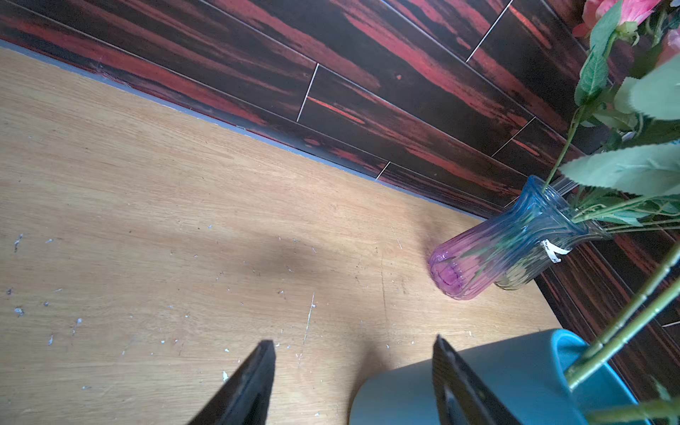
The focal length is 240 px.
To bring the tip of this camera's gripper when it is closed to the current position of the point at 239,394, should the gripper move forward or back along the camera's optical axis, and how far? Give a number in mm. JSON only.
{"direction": "back", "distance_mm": 29}

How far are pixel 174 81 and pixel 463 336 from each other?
60.7 centimetres

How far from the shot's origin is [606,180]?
0.750ft

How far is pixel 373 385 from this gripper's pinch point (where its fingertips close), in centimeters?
19.1

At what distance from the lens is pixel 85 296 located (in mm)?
207

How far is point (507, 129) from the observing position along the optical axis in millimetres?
513

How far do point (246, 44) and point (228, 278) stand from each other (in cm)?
31.2

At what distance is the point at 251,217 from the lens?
1.089ft

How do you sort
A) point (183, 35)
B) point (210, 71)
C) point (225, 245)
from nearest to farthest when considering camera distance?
point (225, 245), point (183, 35), point (210, 71)

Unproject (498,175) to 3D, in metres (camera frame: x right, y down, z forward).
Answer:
(0.386, -0.097, 0.613)

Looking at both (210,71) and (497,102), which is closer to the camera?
(210,71)

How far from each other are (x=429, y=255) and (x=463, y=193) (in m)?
0.259

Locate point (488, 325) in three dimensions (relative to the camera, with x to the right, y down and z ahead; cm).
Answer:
(26.4, 19.4, 44.8)

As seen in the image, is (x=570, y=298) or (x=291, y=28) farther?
(x=570, y=298)

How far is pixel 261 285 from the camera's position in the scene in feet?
0.936

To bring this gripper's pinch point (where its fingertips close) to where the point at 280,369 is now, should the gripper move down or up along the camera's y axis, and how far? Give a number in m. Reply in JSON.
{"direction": "down", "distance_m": 0.099}

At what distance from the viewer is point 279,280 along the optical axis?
30.0 cm

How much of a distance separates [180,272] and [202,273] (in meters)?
0.020

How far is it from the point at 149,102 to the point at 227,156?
134mm

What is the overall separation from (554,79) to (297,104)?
478 mm

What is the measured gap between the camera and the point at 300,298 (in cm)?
30.1

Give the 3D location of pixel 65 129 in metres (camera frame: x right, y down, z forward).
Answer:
(-0.332, -0.095, 0.280)

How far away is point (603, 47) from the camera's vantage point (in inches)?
12.45

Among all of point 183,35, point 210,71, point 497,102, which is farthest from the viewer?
point 497,102

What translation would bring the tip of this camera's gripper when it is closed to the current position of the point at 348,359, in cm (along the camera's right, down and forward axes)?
(0.0, 11.2, 19.0)

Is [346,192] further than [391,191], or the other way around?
[391,191]

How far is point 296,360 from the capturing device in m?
0.258
